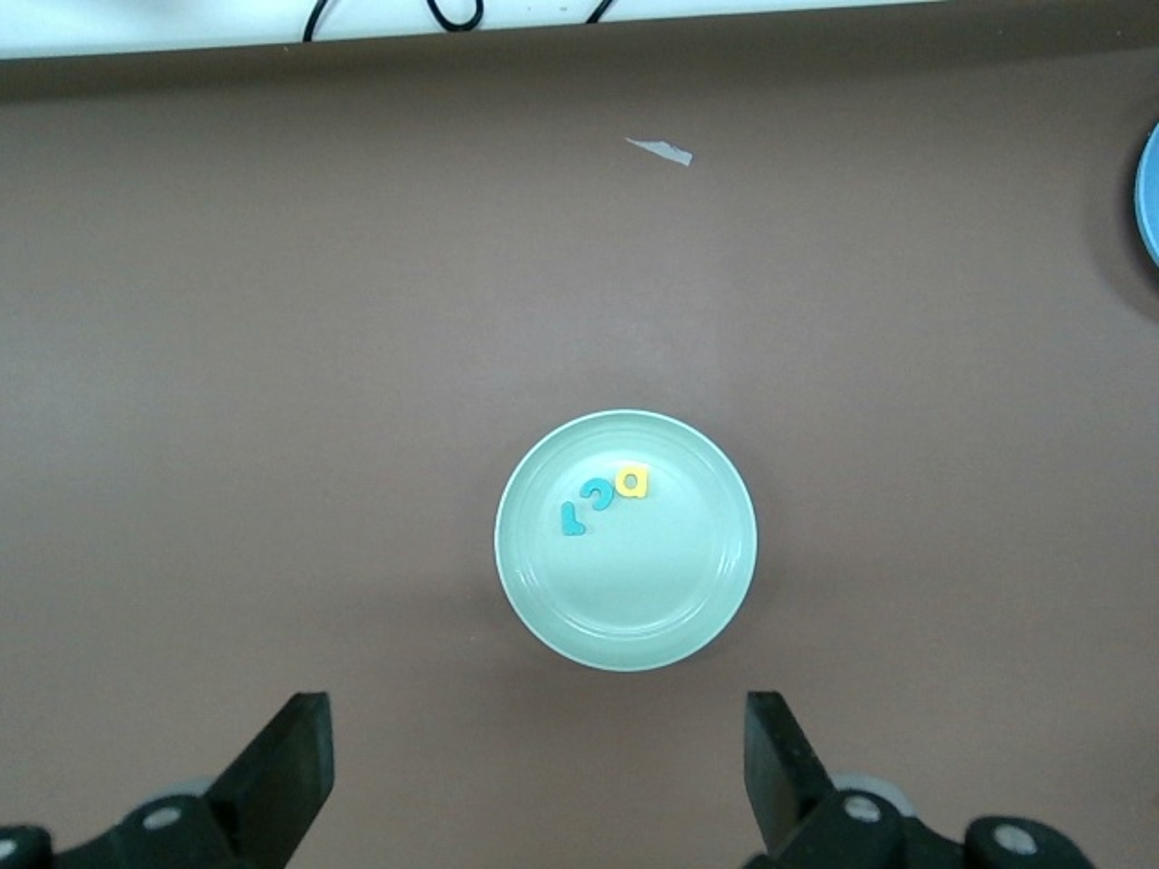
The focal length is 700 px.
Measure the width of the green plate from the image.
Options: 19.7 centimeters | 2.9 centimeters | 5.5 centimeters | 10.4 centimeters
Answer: 19.7 centimeters
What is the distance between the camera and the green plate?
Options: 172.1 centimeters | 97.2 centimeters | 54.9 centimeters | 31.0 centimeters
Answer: 54.9 centimeters
